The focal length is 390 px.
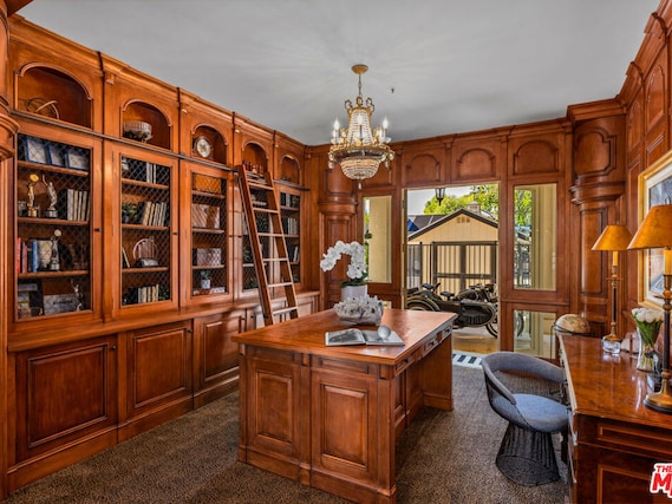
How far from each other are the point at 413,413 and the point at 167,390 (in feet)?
6.97

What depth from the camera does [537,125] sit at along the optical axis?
4654mm

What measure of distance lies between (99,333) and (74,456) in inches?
33.0

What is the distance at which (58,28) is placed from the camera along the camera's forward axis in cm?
263

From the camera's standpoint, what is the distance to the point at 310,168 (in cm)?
571

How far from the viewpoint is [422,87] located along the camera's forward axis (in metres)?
3.60

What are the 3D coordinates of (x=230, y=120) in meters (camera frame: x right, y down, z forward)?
(-1.16, -1.45, 4.35)

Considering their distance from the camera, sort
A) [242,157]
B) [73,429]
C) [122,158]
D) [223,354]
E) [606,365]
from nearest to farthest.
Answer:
1. [606,365]
2. [73,429]
3. [122,158]
4. [223,354]
5. [242,157]

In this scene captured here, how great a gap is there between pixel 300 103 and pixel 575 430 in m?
3.51

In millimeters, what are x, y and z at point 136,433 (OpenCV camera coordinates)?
(-1570, 1429, 3077)

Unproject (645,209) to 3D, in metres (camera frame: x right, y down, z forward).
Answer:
(2.24, -0.31, 2.91)

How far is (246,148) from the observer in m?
4.84

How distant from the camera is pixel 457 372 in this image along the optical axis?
4.70 m

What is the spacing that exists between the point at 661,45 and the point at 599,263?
2287mm

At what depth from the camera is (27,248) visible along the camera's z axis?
265 centimetres

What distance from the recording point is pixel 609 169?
410 cm

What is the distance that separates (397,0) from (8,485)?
371 centimetres

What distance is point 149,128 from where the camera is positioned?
3395mm

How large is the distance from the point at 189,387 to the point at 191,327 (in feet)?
1.80

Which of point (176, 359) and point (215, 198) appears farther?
point (215, 198)

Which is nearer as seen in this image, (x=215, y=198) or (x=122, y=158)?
(x=122, y=158)

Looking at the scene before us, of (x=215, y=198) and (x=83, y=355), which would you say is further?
(x=215, y=198)

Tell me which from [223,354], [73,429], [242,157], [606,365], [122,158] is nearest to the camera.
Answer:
[606,365]
